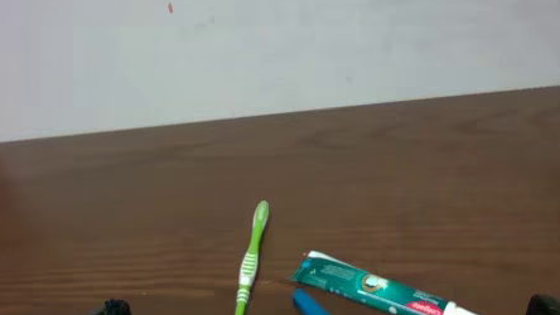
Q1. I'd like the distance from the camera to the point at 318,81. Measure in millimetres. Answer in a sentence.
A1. The depth of the point at 318,81 is 590 millimetres.

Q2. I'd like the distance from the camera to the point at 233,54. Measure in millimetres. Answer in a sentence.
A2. The depth of the point at 233,54 is 579 millimetres.

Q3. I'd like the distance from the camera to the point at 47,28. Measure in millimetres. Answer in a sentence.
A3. The depth of the point at 47,28 is 582 millimetres.

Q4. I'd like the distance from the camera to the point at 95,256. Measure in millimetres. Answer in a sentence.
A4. The depth of the point at 95,256 is 395 millimetres.

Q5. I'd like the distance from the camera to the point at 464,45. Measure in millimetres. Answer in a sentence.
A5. The depth of the point at 464,45 is 545 millimetres.

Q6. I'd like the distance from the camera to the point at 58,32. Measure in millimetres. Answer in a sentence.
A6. The depth of the point at 58,32 is 584 millimetres.

